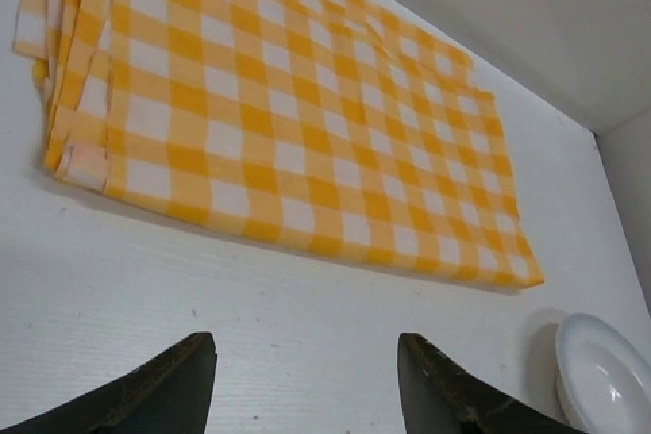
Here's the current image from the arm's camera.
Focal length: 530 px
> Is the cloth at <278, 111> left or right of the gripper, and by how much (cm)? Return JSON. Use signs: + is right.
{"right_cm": -3.5}
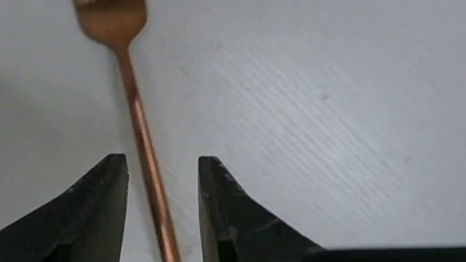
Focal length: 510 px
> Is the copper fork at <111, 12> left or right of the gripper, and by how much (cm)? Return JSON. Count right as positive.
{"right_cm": -2.3}
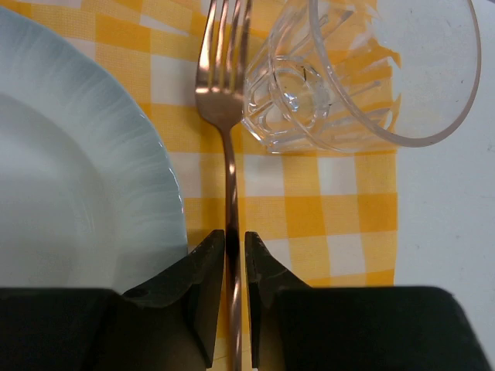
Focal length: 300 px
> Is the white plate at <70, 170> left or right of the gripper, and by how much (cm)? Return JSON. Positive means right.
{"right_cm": -6.7}
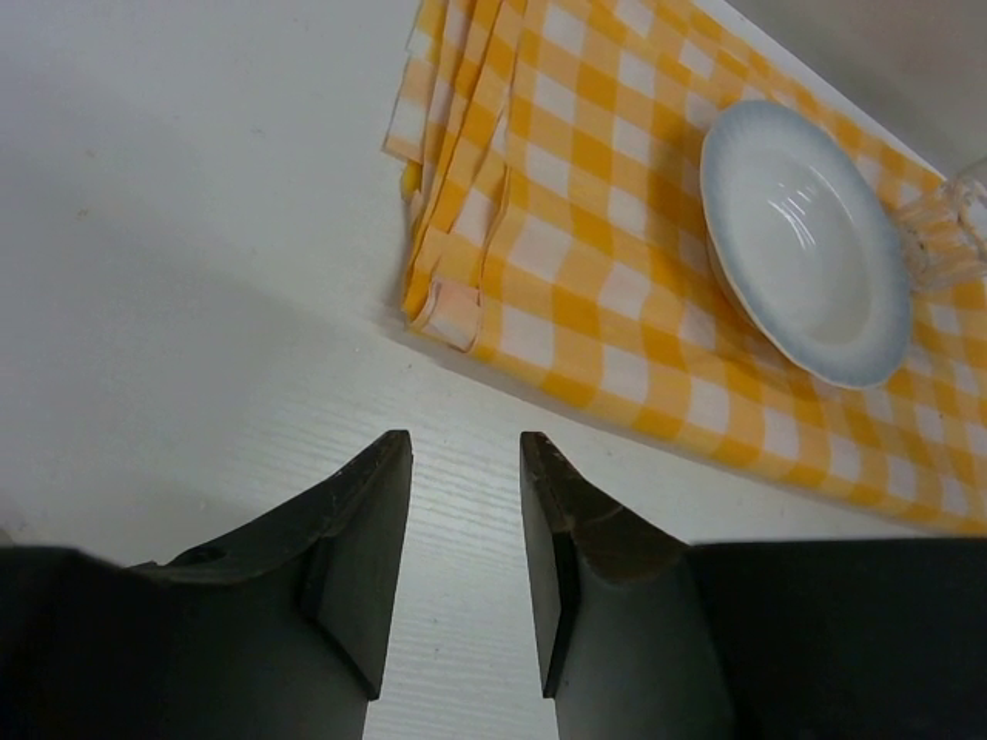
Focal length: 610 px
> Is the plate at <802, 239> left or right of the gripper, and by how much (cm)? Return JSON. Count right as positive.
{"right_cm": 20.2}
